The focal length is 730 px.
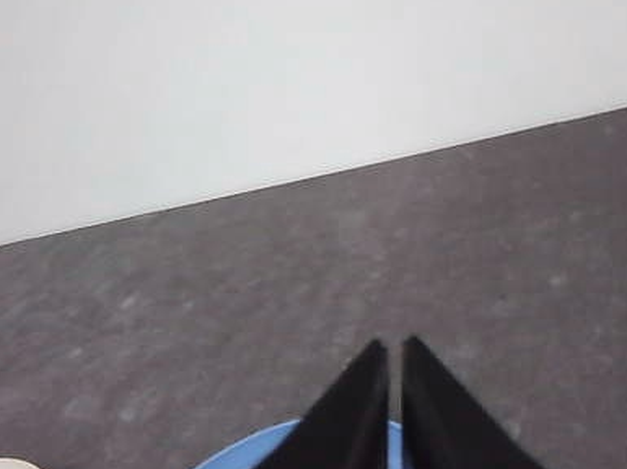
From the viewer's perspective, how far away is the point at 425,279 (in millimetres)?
582

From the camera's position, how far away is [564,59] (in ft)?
2.323

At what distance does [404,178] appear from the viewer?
76.2cm

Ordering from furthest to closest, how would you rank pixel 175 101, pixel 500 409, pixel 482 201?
pixel 175 101
pixel 482 201
pixel 500 409

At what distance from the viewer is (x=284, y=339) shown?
58.1 cm

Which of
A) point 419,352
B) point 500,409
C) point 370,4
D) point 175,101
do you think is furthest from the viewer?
point 175,101

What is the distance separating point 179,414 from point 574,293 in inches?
11.46

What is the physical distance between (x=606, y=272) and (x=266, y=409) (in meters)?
0.254

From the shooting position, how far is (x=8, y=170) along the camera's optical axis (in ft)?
3.110

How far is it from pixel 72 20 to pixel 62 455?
47.0 cm

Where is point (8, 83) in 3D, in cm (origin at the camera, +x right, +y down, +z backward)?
(-34.6, -17.4, -87.6)

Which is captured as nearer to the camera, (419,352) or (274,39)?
(419,352)

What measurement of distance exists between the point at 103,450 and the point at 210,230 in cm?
31.9

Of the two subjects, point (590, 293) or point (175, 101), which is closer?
point (590, 293)

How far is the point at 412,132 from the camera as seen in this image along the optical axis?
79.3 cm

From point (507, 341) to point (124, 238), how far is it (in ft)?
1.781

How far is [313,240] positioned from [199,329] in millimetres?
140

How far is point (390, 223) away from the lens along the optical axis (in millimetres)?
686

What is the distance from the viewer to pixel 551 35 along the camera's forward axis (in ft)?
2.292

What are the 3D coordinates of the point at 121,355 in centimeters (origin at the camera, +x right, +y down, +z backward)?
(-16.1, 10.2, -65.3)

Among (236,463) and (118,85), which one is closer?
(236,463)

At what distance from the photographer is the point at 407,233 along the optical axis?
65.7 cm

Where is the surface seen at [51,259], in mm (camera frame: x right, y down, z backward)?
(-308, 28, -915)
